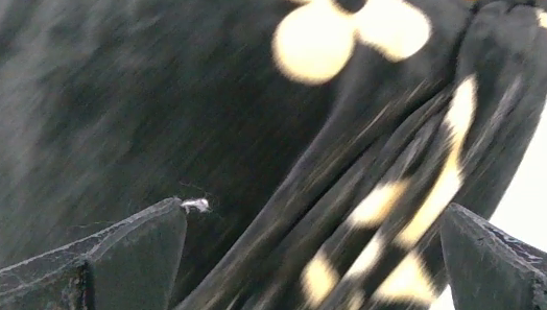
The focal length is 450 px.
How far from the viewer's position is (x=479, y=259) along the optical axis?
105 mm

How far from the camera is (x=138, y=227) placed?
12.1 cm

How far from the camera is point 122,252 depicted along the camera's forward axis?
0.11 metres

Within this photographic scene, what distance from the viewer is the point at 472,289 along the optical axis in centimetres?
11.0

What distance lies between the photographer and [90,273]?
0.315 feet

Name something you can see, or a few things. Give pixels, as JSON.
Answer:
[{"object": "pillowcase", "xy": [149, 92]}]
